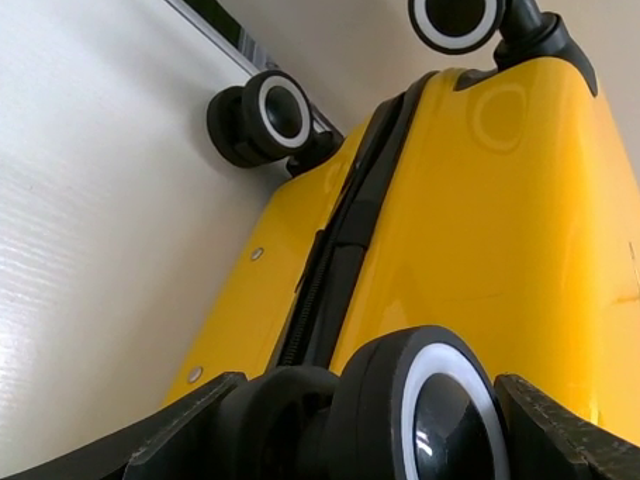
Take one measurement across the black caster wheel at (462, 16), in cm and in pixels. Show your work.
True size: about 5.3 cm
Edge pixels: (410, 16), (502, 16)
Apparent size = 502 - 410 = 92 px
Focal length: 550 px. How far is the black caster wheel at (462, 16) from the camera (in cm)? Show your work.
Distance from the camera = focal length * true size / apparent size = 550 * 5.3 / 92 = 31.7 cm
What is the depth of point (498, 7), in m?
0.29
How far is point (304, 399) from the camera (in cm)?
12.0
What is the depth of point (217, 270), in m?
0.34
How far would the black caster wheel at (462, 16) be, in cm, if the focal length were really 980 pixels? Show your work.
Distance from the camera = focal length * true size / apparent size = 980 * 5.3 / 92 = 56.5 cm
